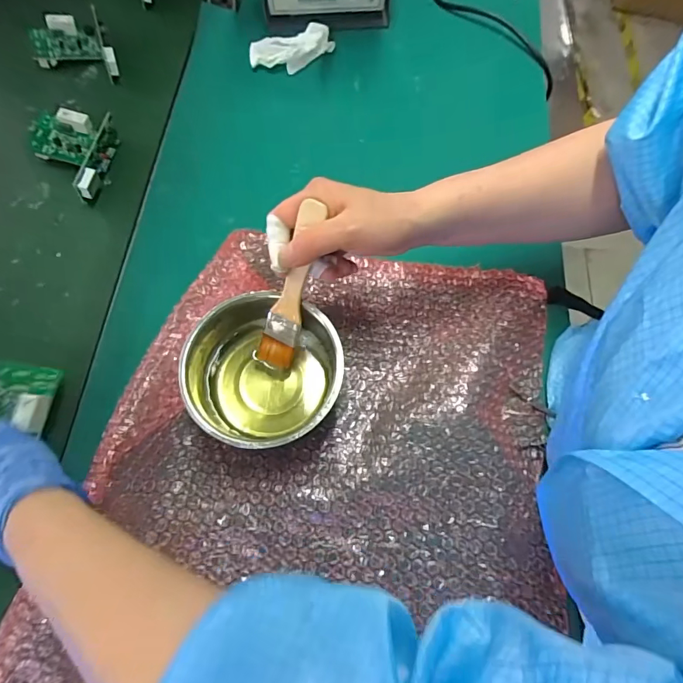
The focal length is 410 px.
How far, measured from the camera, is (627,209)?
0.30 meters

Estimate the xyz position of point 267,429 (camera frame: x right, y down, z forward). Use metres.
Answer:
(-0.064, 0.077, 0.353)

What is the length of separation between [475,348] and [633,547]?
221mm

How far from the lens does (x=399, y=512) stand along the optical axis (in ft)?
1.11

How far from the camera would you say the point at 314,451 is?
35.5 centimetres

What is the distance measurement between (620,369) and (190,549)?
1.075 feet

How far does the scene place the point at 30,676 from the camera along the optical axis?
27.3 centimetres

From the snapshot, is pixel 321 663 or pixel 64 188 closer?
pixel 321 663

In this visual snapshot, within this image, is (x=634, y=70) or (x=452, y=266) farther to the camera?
(x=634, y=70)

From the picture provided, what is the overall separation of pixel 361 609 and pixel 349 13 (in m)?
0.65

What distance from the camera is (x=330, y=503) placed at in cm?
33.4

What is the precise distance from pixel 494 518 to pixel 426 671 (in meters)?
0.21

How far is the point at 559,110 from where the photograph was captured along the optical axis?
1.50 meters

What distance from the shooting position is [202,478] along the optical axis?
34.9 cm

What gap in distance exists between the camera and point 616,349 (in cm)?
22.6

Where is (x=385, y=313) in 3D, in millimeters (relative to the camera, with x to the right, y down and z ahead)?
(44, -28, 405)

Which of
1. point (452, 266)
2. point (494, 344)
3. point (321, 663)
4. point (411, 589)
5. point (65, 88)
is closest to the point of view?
point (321, 663)

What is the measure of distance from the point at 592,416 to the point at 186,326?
0.33 metres

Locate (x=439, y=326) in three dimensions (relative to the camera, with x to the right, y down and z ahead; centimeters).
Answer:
(9.6, -1.5, 39.9)

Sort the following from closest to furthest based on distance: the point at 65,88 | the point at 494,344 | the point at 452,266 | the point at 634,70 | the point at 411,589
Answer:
the point at 411,589
the point at 494,344
the point at 452,266
the point at 65,88
the point at 634,70

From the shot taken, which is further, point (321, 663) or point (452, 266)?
point (452, 266)

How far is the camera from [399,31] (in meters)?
0.54

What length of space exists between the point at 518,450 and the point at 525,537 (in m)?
0.07
